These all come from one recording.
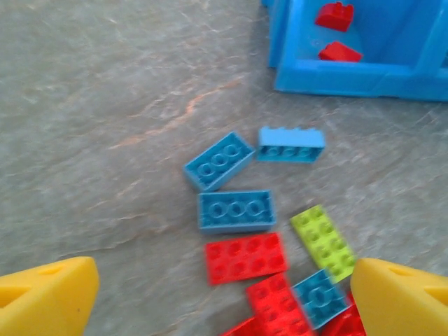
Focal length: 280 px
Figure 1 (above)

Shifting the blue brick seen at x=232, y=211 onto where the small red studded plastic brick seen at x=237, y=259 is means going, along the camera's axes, 2 millimetres right, 35 millimetres down and 21 millimetres back.
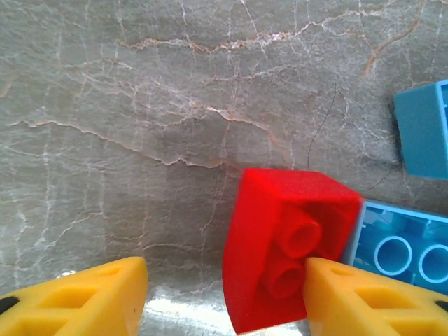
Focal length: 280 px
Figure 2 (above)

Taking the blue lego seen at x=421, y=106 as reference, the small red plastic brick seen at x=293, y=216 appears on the left side in the photo.
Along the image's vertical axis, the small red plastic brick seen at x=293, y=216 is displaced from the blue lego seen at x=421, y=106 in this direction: down.
